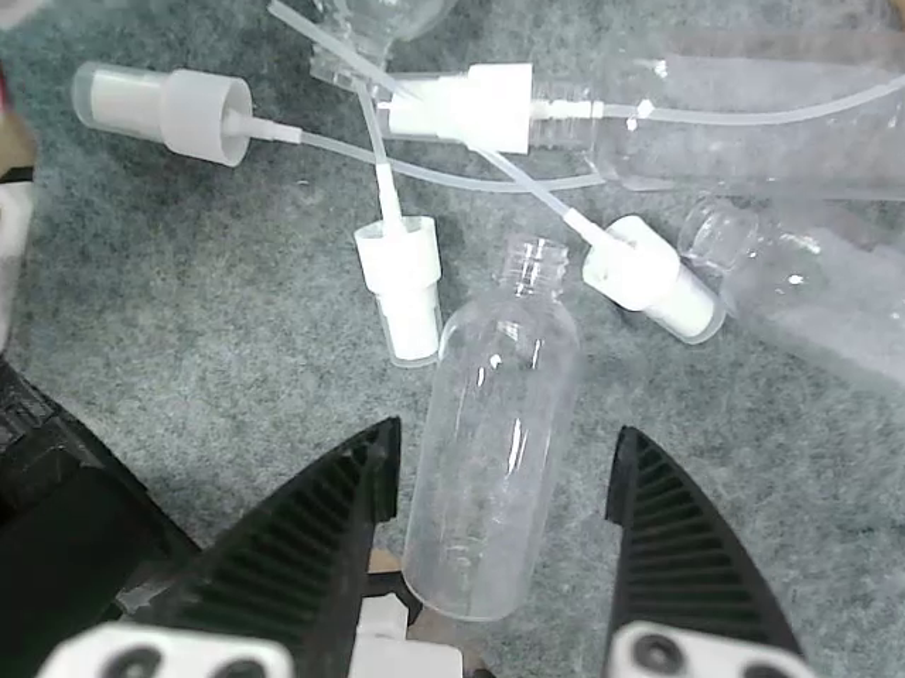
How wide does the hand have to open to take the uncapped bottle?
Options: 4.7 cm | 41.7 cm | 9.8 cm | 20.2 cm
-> 4.7 cm
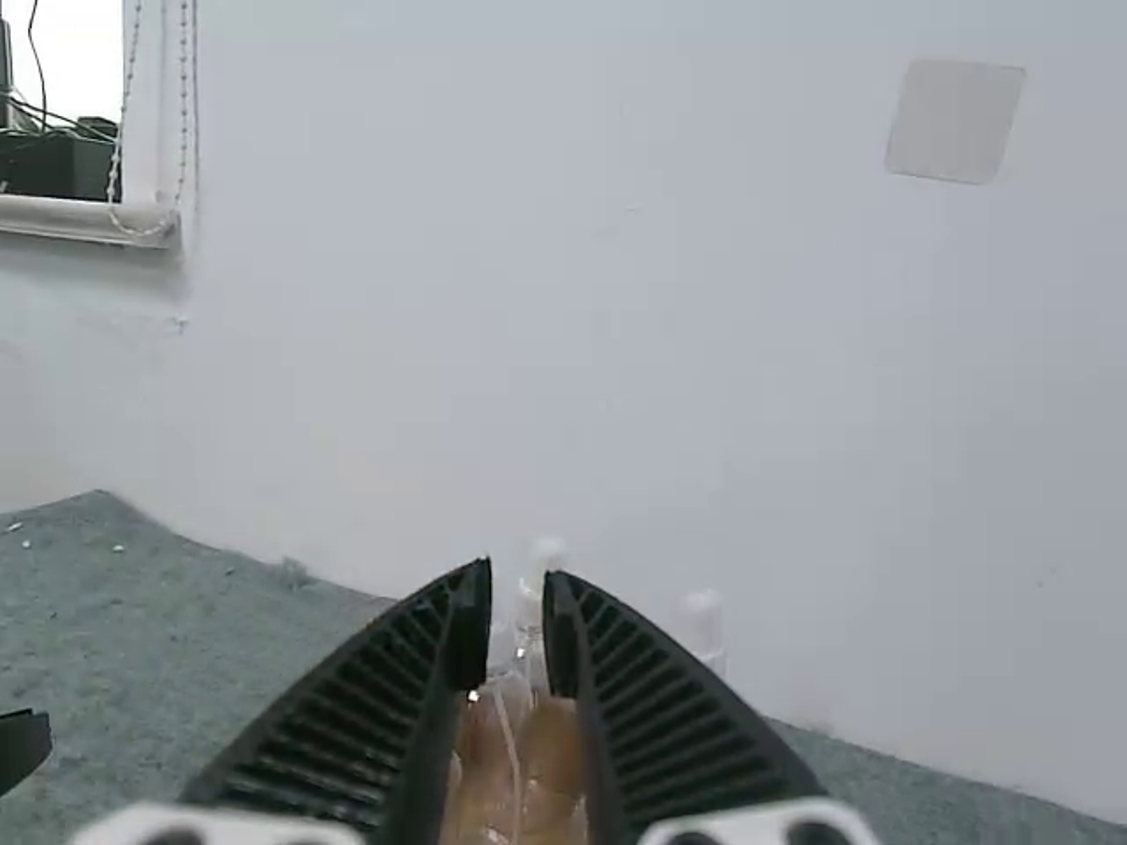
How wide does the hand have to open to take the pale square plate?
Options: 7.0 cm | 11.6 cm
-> 7.0 cm
